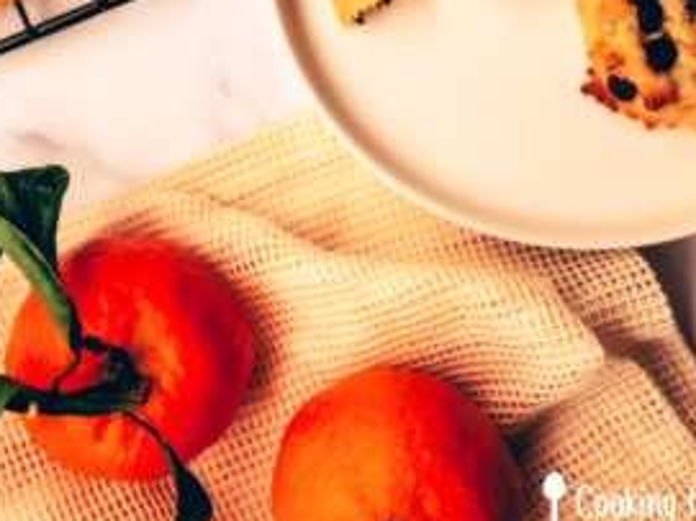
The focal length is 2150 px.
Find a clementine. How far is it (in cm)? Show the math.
Location: (157, 345)
Endpoints: (65, 465), (201, 260)
Size in pixels = √((201 − 65)² + (465 − 260)²) = 246 px
Real size ≈ 6.0 cm
Distance from the camera = focal length × real size ÷ size in pixels = 2150 × 6.0 ÷ 246 = 52.4 cm
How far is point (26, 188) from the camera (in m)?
0.519
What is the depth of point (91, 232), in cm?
56.6
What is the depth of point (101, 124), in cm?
58.6
